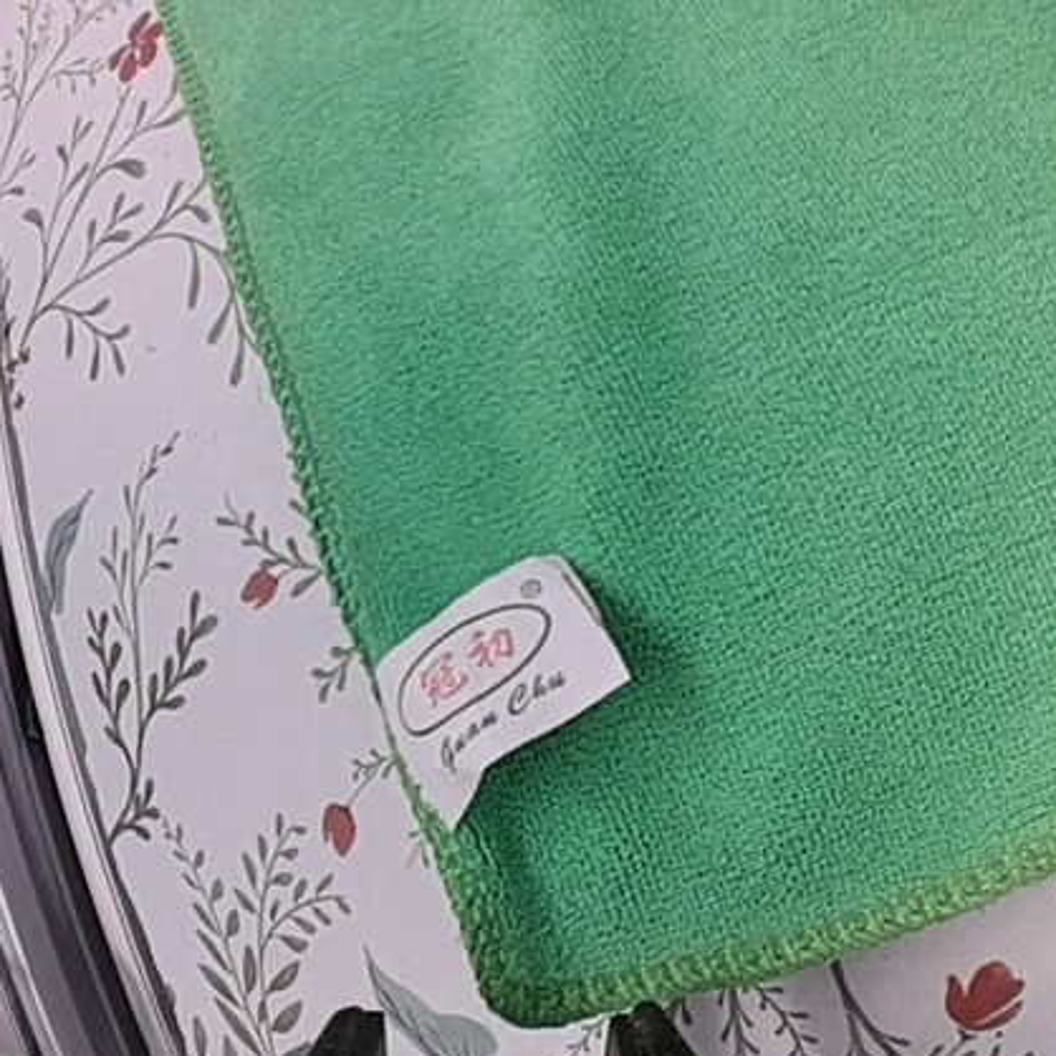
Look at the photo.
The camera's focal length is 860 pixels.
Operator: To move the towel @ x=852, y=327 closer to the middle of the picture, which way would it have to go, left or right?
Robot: Left
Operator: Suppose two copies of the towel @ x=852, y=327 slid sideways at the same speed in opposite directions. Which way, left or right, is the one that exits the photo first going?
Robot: Right
